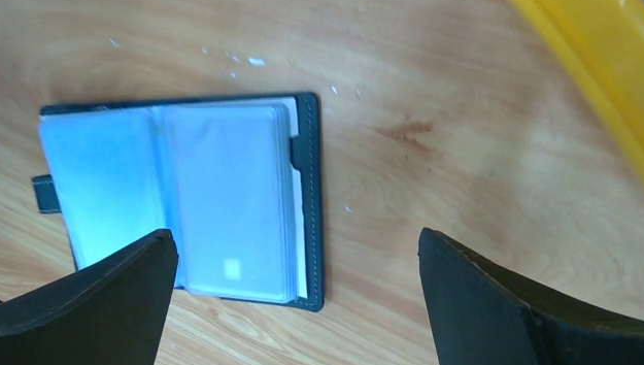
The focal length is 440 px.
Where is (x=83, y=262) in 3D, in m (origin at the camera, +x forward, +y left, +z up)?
(0.240, 0.134, -0.045)

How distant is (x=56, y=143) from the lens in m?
0.22

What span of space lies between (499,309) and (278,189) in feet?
0.42

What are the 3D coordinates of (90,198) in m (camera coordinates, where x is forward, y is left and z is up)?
(0.229, 0.124, -0.008)

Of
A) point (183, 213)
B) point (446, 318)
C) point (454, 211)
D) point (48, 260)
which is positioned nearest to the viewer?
point (446, 318)

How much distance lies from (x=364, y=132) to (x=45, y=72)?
0.591 feet

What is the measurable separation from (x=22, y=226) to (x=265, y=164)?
185 millimetres

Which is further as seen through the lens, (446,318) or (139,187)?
(139,187)

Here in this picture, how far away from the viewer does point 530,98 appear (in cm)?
17.1

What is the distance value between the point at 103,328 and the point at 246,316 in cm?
15.0

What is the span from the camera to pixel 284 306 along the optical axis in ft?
0.74

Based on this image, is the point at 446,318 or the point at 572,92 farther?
the point at 572,92

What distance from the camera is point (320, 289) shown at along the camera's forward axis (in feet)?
0.68

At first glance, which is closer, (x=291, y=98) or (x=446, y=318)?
(x=446, y=318)

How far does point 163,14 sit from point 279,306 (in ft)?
0.51

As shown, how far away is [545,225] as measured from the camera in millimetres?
181

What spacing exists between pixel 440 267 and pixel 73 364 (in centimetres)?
9.3

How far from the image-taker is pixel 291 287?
8.31 inches

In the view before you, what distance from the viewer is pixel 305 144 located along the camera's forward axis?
196 mm

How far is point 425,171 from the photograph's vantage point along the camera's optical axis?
0.19m

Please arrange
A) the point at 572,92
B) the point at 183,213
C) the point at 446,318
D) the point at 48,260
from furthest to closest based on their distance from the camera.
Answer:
the point at 48,260 > the point at 183,213 > the point at 572,92 > the point at 446,318

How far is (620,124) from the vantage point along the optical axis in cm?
13.6

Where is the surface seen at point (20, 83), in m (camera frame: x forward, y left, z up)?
(0.242, 0.173, 0.057)
